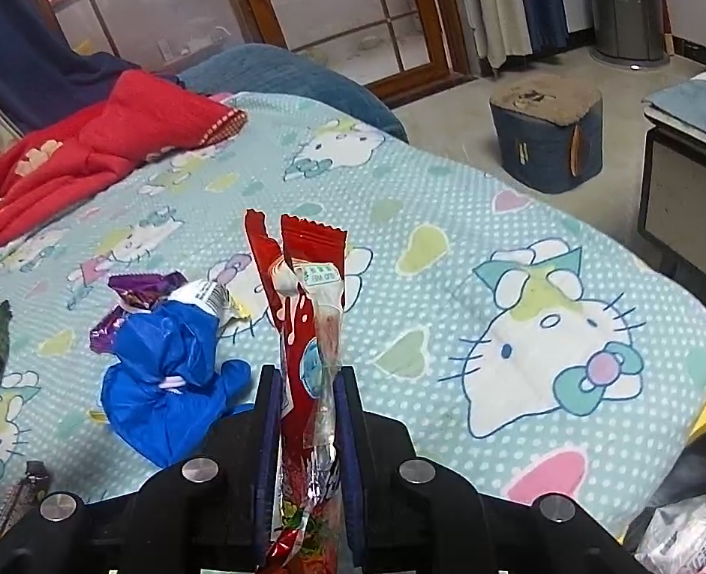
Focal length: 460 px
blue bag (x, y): (169, 377)
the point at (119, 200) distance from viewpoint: 0.48 m
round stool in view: Yes
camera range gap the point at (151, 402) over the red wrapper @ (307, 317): 0.07 m
